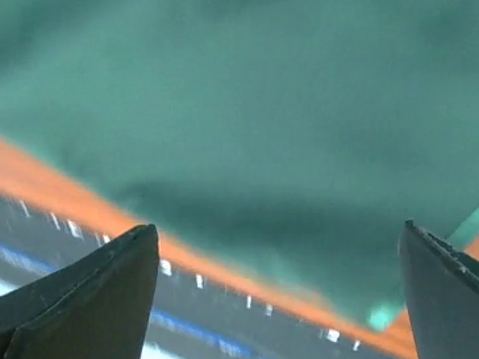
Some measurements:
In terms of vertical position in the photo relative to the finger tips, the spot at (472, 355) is further down.
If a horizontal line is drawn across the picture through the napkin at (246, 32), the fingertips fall below it.
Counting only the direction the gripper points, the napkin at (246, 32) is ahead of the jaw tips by 89 millimeters.
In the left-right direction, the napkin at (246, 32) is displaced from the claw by 12 millimeters left.
